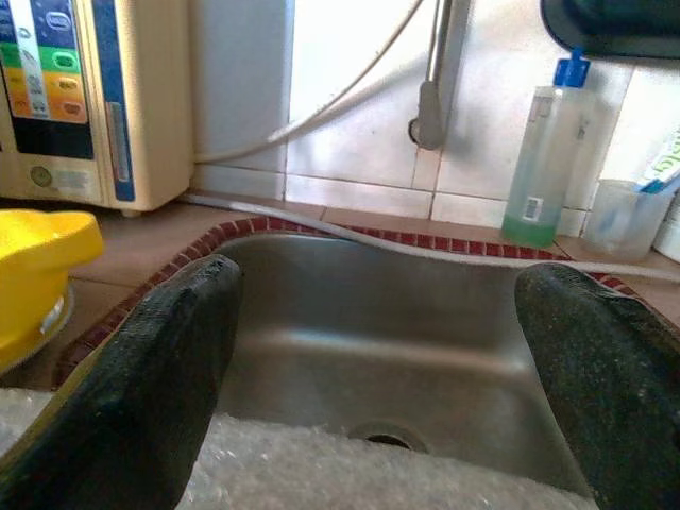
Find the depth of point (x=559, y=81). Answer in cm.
Its depth is about 43.8 cm.
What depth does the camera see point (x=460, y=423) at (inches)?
Roughly 17.0 in.
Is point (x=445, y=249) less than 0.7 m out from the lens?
Yes.
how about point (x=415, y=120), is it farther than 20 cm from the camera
Yes.
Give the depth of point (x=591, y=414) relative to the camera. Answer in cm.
7.1 cm, roughly.
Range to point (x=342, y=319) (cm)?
I'd estimate 50.4 cm.
